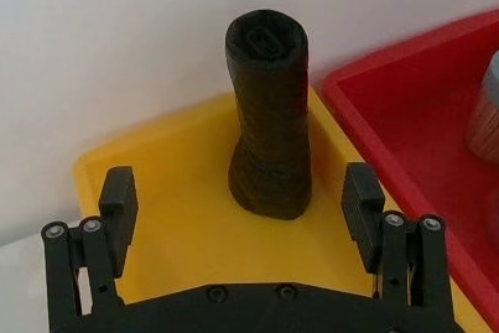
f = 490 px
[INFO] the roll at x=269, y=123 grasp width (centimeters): 4.0
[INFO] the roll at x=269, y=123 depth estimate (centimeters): 27.8
